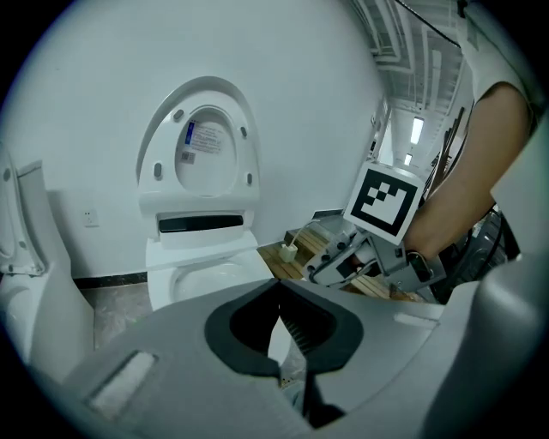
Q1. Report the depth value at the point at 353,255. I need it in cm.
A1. I'd say 13.5 cm.

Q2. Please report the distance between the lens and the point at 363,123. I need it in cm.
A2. Maybe 114.3 cm.

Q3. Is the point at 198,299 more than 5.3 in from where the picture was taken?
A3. No

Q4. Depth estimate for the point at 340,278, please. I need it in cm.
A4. It's about 15.0 cm away.

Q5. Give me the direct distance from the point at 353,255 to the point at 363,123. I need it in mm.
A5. Around 1787 mm, point to point.

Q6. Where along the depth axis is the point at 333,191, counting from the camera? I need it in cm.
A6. It's 138.7 cm away.

